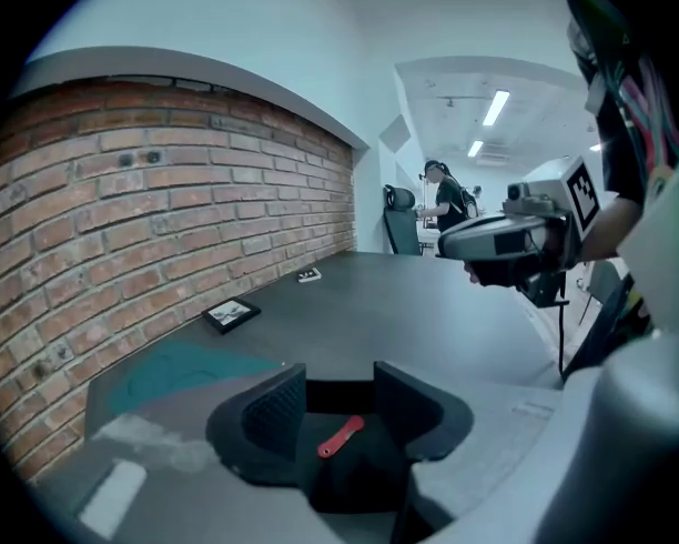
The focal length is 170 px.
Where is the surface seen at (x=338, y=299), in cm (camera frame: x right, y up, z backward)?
(-0.1, -7.4, -45.0)

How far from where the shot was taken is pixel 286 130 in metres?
0.549

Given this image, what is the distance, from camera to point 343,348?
27.8cm

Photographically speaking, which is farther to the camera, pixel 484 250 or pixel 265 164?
pixel 265 164

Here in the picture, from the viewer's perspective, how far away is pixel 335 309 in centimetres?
40.4

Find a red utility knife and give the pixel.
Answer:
(342, 436)

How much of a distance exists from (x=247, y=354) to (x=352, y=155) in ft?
3.972

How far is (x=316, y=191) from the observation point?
2.513 ft

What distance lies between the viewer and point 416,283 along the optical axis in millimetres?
503

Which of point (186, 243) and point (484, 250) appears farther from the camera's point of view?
point (186, 243)

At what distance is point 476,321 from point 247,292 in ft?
2.131

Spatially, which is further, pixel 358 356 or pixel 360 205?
pixel 360 205

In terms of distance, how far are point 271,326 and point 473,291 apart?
0.555m

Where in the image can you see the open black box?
(356, 491)

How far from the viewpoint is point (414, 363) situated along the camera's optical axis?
0.750 feet

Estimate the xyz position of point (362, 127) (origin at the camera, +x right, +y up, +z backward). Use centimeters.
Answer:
(13.2, 84.0, -79.9)

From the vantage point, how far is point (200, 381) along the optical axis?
144 millimetres

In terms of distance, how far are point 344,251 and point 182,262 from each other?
0.795m

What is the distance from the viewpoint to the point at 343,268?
69.8cm
